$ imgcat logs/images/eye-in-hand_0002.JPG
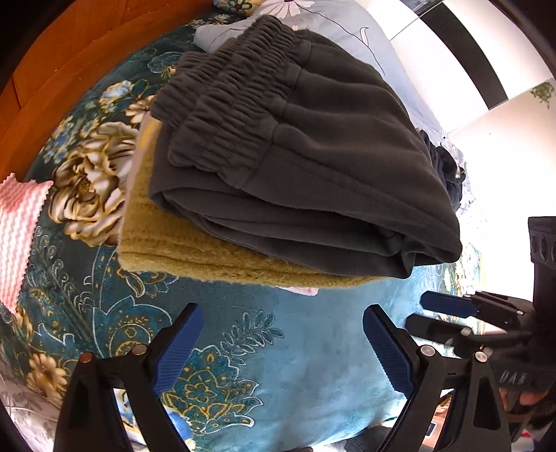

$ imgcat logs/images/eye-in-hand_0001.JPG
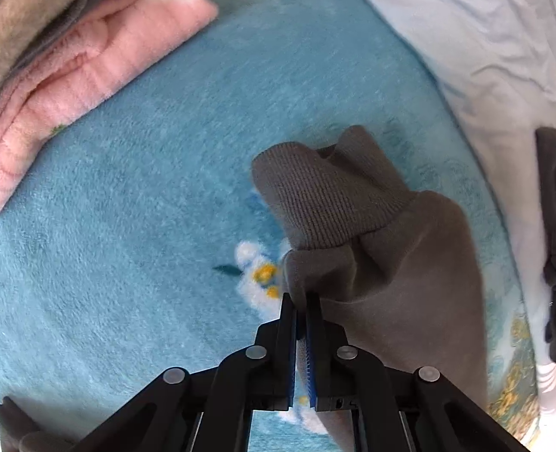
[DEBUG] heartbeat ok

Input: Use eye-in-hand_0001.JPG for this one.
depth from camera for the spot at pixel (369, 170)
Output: roughly 12.2cm
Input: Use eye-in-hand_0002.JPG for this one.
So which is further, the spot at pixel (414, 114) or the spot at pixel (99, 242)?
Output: the spot at pixel (414, 114)
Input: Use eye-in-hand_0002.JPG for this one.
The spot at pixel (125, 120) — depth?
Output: roughly 25.0cm
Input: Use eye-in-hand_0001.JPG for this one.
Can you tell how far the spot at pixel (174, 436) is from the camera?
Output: roughly 4.2cm
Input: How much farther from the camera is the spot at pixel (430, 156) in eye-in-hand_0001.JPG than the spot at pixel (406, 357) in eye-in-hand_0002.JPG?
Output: 9.9cm
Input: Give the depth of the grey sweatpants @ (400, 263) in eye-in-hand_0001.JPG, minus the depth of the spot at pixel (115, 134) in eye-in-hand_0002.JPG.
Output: -12.4cm
